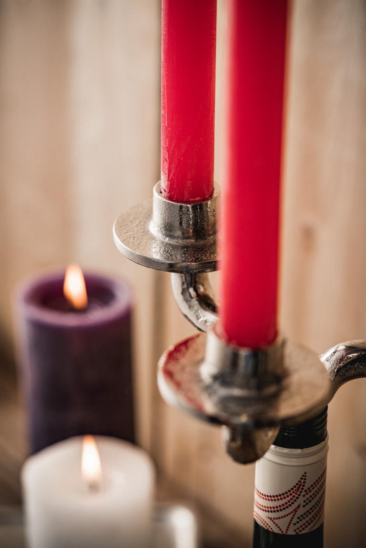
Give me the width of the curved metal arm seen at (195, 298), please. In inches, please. Approximately 0.6 inches.
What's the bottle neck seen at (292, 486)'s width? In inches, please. Best guess: 1.1 inches.
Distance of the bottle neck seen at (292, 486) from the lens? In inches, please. Around 14.6 inches.
